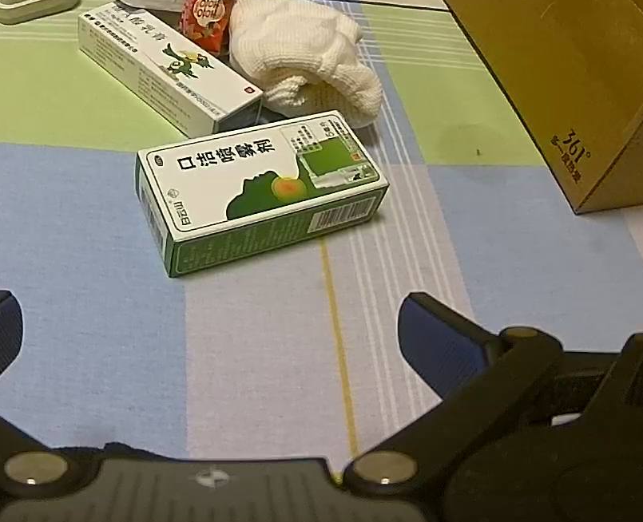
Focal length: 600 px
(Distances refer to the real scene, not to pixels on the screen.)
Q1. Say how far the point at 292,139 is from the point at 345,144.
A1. 29 millimeters

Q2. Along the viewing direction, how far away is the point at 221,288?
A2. 282 millimeters

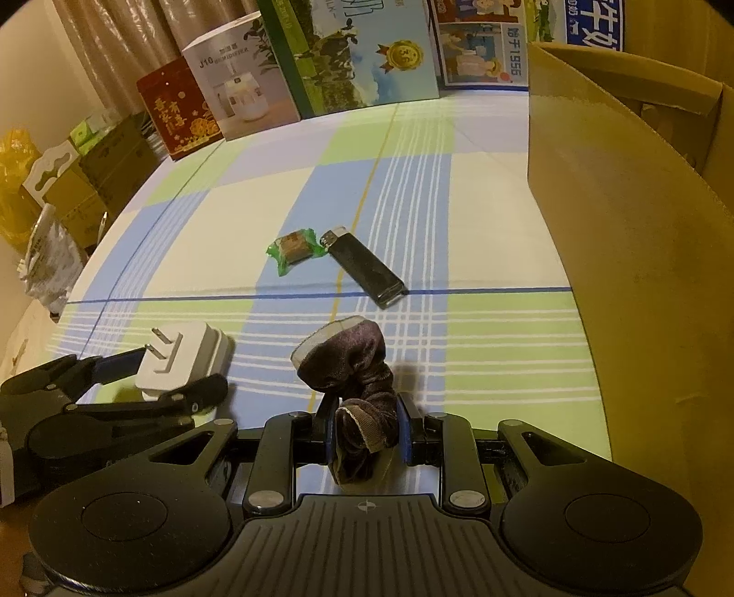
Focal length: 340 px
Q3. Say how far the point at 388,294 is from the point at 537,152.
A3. 158 millimeters

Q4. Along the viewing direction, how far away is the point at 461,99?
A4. 388 millimeters

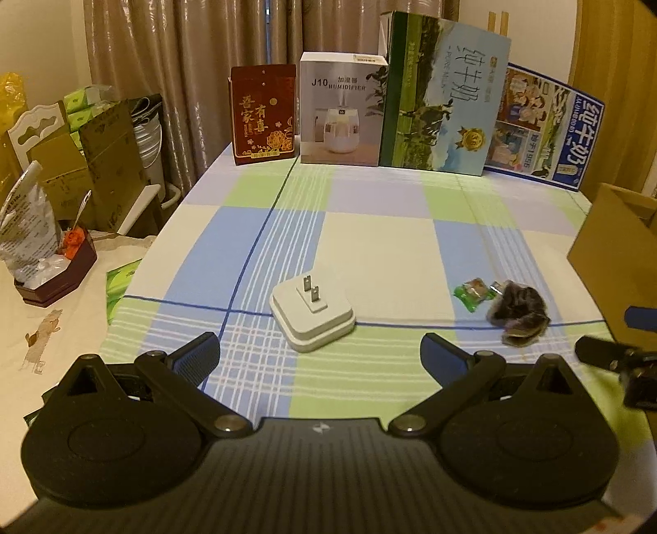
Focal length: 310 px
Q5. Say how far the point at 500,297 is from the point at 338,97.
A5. 367 millimeters

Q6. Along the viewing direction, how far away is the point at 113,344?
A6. 244 millimeters

